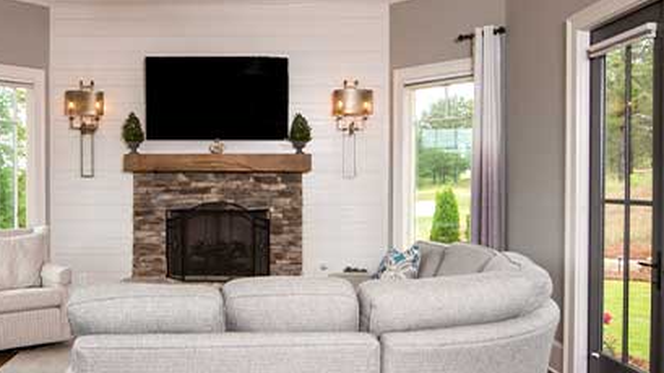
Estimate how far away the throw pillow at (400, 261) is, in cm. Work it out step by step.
Edges: (380, 261), (420, 261)
Physical size: about 28.5 cm
Size in the image = 420 - 380 = 40 px
Focal length: about 610 px
Depth = focal length * physical size / size in the image = 610 * 28.5 / 40 = 434.6 cm
